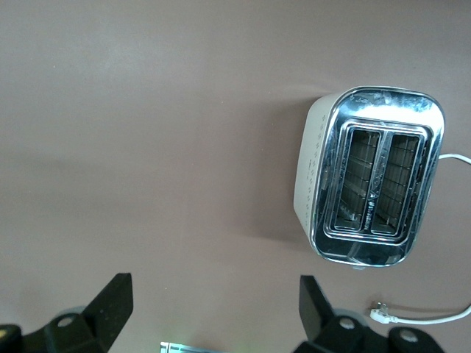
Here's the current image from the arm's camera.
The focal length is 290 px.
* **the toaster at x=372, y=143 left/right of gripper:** Right
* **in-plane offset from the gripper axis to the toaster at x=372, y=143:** Right: 0.194 m; up: 0.081 m
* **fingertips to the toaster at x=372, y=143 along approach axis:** 0.226 m
